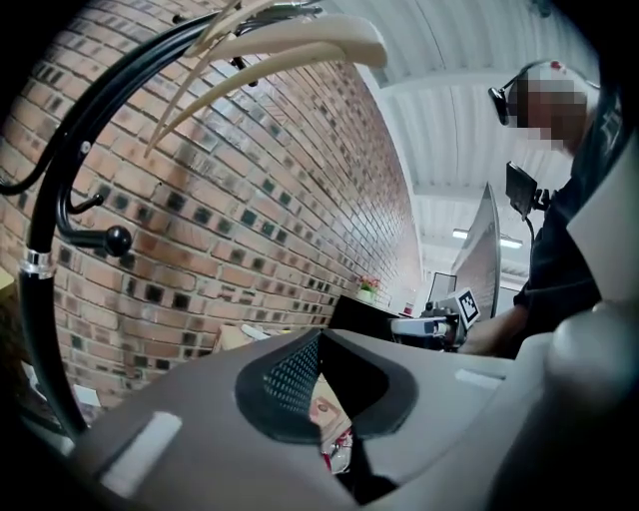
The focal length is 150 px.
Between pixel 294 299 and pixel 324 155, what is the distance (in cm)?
65.6

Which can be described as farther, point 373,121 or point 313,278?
point 373,121

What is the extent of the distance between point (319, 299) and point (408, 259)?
213.6 cm

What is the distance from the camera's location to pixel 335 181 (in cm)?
67.9

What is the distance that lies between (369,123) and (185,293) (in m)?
1.34

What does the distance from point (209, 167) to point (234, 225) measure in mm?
178

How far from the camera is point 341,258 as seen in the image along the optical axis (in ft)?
2.75

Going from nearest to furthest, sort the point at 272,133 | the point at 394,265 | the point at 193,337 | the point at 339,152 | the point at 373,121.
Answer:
the point at 193,337 < the point at 272,133 < the point at 339,152 < the point at 373,121 < the point at 394,265

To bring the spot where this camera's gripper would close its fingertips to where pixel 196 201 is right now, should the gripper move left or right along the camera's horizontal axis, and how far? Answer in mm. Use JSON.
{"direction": "left", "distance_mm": 327}

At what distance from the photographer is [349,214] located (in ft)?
2.65

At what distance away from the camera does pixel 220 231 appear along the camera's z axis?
0.38m

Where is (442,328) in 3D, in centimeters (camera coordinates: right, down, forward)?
(21.5, 12.5, 20.2)

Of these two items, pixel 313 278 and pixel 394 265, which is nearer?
pixel 313 278

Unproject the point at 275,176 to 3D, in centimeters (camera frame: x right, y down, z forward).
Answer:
(-14.6, -27.3, 46.3)

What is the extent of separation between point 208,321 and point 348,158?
3.116 feet

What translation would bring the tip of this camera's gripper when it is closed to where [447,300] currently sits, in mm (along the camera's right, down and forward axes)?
(241, 32, 121)

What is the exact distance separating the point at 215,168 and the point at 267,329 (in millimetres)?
588

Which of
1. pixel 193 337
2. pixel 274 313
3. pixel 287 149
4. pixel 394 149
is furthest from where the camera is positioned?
pixel 394 149

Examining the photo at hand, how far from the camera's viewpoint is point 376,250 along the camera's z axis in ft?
3.86

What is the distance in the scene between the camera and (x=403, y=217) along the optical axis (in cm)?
163.4

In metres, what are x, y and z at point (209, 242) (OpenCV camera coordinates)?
(-0.303, -0.041, 0.364)

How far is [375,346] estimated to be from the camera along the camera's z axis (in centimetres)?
7.8

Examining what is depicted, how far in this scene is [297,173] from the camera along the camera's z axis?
520 mm

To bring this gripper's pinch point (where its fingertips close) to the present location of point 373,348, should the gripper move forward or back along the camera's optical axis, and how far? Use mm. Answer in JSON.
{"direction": "back", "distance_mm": 34}

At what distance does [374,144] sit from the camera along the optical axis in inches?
34.94

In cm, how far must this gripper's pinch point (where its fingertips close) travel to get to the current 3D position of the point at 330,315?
82.1

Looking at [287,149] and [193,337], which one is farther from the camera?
[287,149]
